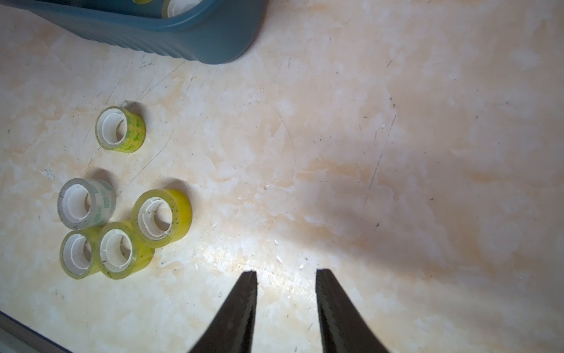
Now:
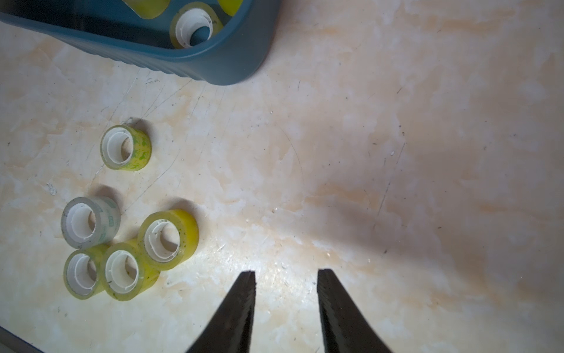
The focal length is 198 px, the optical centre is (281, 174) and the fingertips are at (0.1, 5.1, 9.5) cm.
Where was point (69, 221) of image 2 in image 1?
[65, 203]
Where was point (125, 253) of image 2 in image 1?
[120, 233]
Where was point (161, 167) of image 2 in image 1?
[155, 148]
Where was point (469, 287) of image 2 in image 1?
[463, 259]
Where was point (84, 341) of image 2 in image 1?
[80, 323]
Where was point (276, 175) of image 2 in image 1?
[267, 152]
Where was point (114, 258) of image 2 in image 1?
[108, 237]
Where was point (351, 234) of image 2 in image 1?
[343, 209]
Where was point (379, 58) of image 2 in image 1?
[369, 32]
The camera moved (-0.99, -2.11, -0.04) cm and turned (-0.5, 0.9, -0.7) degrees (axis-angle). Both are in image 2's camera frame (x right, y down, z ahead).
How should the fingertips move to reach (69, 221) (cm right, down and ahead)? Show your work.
Same point in image 1: (65, 203)
Lens distortion: small
Corrected for the turn = (65, 203) rotated by (0.5, -0.9, 0.7) degrees = (58, 199)
Shift in y = 199 − 221 = -22 px
Pixels from centre = 199 − 174 = 25 px
Depth = (focal length × move down − pixels from centre × move ahead) ÷ shift = (198 × (-2.11) − 25 × (-0.04)) ÷ (-22) = (-417.78 − (-1)) ÷ (-22) = -416.78 ÷ (-22) = 18.9 cm
Right of the camera ≈ -20.4 cm
Down from the camera ≈ 4.2 cm
Offset = (right, down, depth) − fingertips = (-20.4, 4.2, 18.9) − (0.1, 5.1, 9.5) = (-20.5, -0.9, 9.4) cm
Between the fingers? no
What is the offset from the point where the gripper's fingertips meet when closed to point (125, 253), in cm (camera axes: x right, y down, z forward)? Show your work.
Same point in image 1: (120, 233)
Lens distortion: small
Corrected for the turn = (120, 233) rotated by (0.5, -0.9, 0.7) degrees = (114, 230)
Shift in y = 230 − 253 = -23 px
Pixels from centre = 230 − 174 = 56 px
Depth = (focal length × move down − pixels from centre × move ahead) ÷ shift = (198 × (-2.11) − 56 × (-0.04)) ÷ (-23) = (-417.78 − (-2.24)) ÷ (-23) = -415.54 ÷ (-23) = 18.1 cm
Right of the camera ≈ -14.4 cm
Down from the camera ≈ 6.7 cm
Offset = (right, down, depth) − fingertips = (-14.4, 6.7, 18.1) − (0.1, 5.1, 9.5) = (-14.5, 1.6, 8.6) cm
Between the fingers? no
